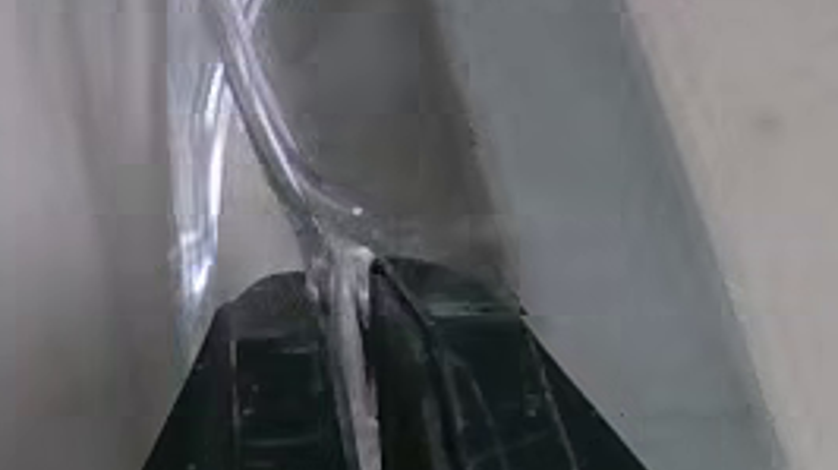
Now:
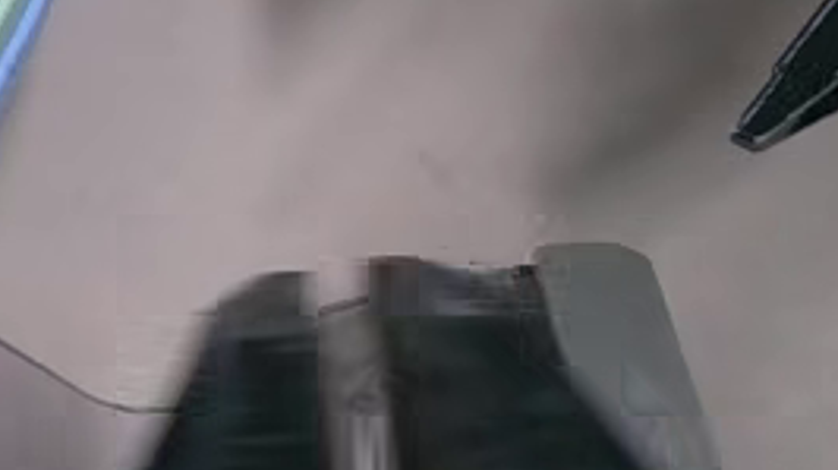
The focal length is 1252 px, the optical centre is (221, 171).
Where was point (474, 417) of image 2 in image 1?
on the gripper
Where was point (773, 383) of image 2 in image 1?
out of view
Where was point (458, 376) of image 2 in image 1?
on the gripper
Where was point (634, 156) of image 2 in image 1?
out of view
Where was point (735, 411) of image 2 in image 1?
out of view
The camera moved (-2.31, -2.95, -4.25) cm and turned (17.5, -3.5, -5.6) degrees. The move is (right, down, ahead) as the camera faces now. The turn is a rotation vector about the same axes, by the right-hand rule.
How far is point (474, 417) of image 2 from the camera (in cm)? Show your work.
Match in image 1: it moves with the camera, so can't triangulate
Depth ~ 7.2 cm
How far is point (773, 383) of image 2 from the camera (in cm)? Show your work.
Match in image 1: out of view, so can't triangulate
Depth ~ 19.2 cm
